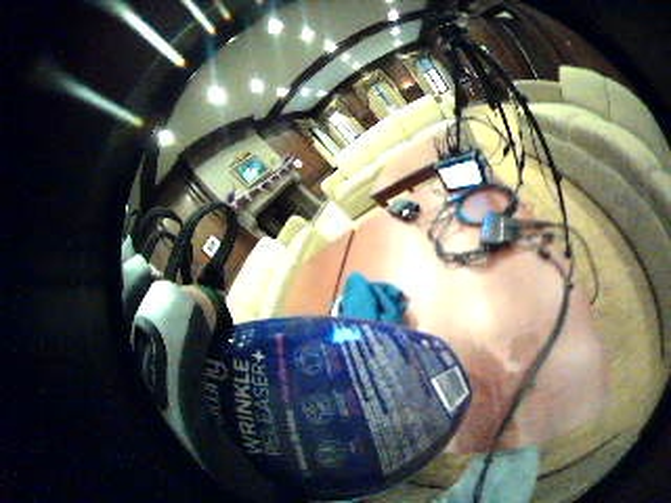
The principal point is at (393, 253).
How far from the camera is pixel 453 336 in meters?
0.249

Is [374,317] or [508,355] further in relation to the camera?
[374,317]

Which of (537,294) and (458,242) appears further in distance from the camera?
(458,242)

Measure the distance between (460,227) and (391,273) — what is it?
197 millimetres

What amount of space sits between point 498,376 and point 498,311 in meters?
0.103

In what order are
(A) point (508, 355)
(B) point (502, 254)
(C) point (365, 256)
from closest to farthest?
(A) point (508, 355) → (B) point (502, 254) → (C) point (365, 256)

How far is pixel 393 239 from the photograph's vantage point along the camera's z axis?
18.53 inches

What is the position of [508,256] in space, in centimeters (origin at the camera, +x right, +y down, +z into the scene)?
(20.6, 0.5, 26.4)

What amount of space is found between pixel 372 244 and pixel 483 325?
0.385 metres

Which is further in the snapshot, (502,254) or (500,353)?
(502,254)

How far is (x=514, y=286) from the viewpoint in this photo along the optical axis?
23.1cm

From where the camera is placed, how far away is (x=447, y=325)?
266 millimetres

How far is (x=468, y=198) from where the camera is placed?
1.358 feet

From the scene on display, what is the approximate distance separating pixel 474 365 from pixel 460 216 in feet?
1.043

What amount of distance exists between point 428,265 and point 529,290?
206mm

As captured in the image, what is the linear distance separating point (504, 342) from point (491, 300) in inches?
2.86

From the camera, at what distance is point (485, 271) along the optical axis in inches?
10.91

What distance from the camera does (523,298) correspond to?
21.3 cm

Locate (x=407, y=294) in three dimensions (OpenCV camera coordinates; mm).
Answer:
(30, 85, 353)

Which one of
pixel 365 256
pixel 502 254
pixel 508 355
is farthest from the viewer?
pixel 365 256

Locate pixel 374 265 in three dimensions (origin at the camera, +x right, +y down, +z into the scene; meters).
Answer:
(-0.052, 0.031, 0.468)

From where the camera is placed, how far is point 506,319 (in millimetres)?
213

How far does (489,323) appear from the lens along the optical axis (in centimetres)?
22.6
